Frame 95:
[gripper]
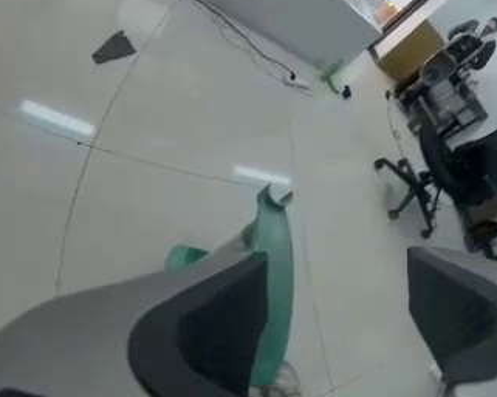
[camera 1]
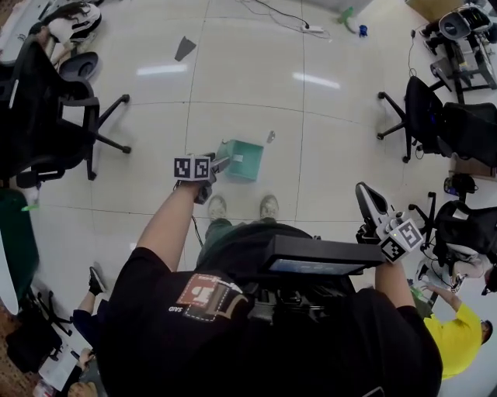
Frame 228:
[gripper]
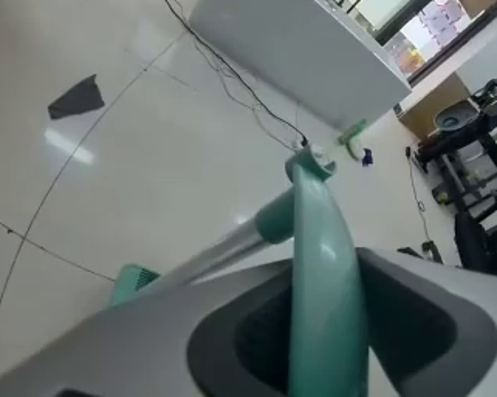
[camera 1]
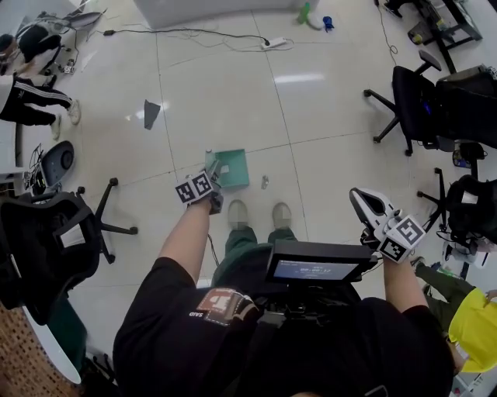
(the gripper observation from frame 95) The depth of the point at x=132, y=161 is 1.33 m.
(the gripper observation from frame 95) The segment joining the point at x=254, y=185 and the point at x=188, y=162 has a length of 0.43 m.
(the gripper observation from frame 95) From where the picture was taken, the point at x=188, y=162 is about 1.46 m away.
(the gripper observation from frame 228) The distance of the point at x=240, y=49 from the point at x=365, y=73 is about 1.25 m.
